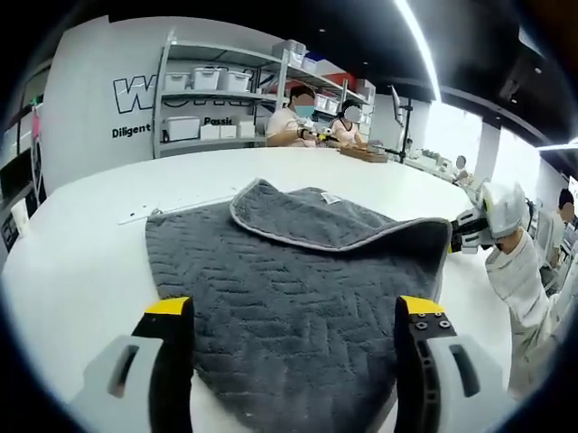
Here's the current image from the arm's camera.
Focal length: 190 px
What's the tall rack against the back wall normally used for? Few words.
Storing bins and supplies.
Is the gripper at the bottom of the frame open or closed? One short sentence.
The gripper is open, with its two fingers wide apart.
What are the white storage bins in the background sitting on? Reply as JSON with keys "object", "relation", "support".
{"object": "white storage bins", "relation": "on", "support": "metal shelving unit"}
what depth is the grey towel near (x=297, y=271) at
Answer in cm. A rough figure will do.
20
